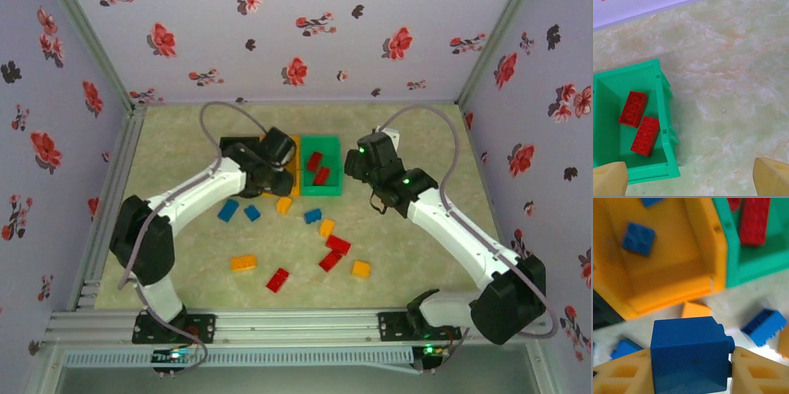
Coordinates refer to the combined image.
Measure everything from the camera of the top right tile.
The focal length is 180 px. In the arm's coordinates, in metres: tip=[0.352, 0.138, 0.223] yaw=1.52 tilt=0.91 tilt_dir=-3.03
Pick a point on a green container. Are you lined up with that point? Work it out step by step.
Green container: at (666, 125)
Spot straight below the gripper: (718, 180)
Error right in the picture: about -0.059 m
Error up in the picture: about 0.068 m
Picture right, in the arm's axes = (cos(yaw), sin(yaw)) = (cos(1.52), sin(1.52)) = (0.051, 0.999)
Picture up, in the arm's axes = (-sin(yaw), cos(yaw)) = (-0.999, 0.051)
Move = error right * picture right + error up * picture up = -0.059 * (0.051, 0.999) + 0.068 * (-0.999, 0.051) = (-0.071, -0.055) m
Target = tip + move = (0.352, 0.138) + (-0.071, -0.055) = (0.281, 0.083) m
Length of the move = sqrt((-0.071)^2 + (-0.055)^2) = 0.090 m
Lined up (within 0.02 m)? 0.090 >= 0.02, so no
